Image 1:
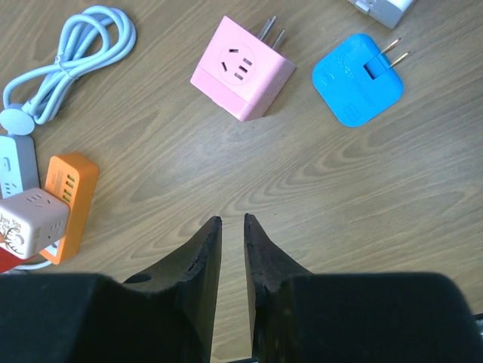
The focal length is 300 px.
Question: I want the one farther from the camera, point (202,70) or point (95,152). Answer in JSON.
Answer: {"answer": "point (95,152)"}

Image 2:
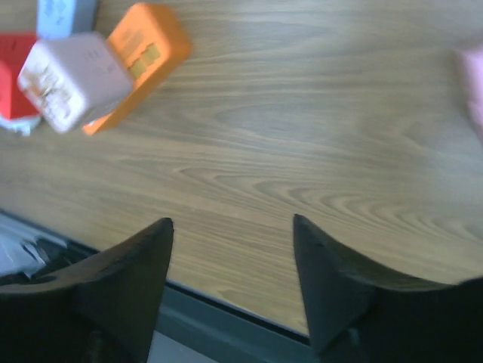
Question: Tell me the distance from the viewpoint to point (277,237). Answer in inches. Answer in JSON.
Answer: {"answer_in": 12.0}

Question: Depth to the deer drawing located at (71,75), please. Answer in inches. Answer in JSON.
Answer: {"answer_in": 8.7}

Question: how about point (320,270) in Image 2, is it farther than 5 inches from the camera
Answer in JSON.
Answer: {"answer": false}

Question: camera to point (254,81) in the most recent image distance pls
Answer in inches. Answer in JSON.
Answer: {"answer_in": 9.6}

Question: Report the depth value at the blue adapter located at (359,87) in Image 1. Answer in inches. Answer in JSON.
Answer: {"answer_in": 9.6}

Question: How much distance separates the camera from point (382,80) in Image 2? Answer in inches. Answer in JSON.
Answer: {"answer_in": 7.9}

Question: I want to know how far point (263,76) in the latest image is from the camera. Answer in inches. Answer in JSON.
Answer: {"answer_in": 9.4}

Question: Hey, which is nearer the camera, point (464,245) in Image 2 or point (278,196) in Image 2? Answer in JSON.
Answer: {"answer": "point (464,245) in Image 2"}

